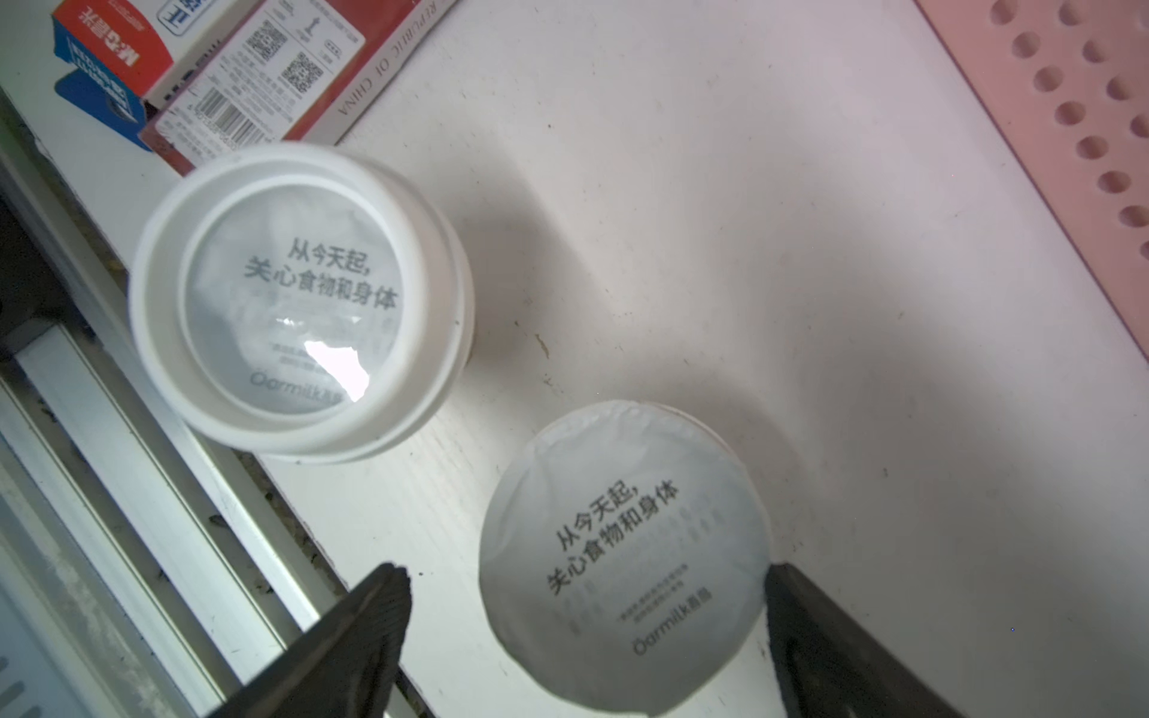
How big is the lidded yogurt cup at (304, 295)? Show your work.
Actual span ≈ 6.1 cm
Opposite edges: (261, 453), (343, 154)
Span in pixels = sqrt((343 - 261)^2 + (453 - 154)^2) = 310 px
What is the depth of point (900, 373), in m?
0.17
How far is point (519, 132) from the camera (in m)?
0.17
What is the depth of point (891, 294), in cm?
17.1
